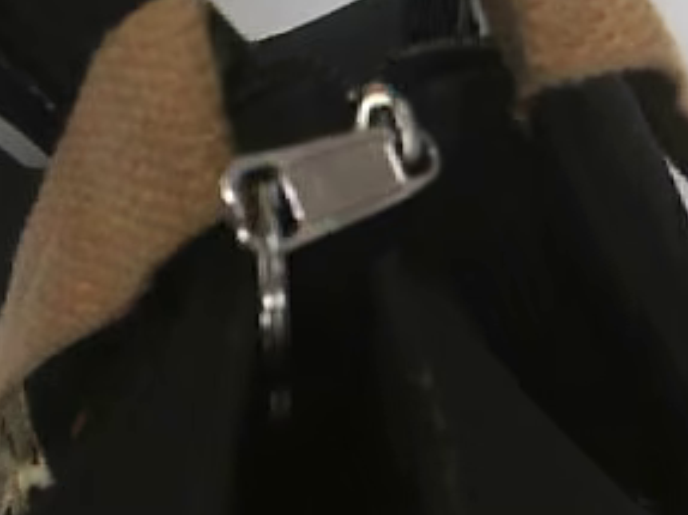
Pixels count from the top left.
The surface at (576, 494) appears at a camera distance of 8.1 cm.
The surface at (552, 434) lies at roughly 8.9 cm from the camera.
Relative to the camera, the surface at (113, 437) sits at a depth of 8.8 cm.
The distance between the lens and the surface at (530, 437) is 8.8 cm.
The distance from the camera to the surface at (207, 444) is 8.7 cm.
